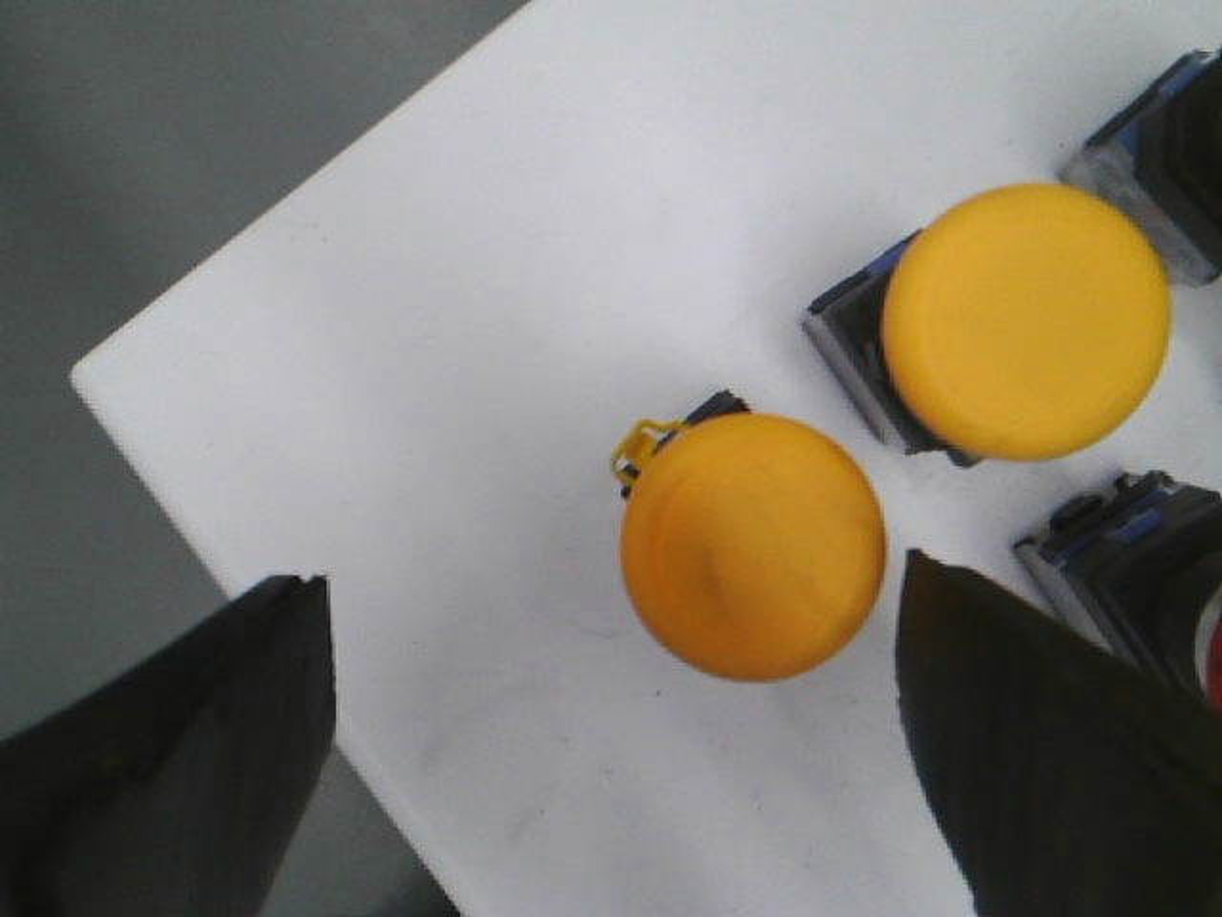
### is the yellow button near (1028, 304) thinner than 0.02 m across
nope

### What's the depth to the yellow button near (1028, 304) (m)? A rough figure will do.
0.13 m

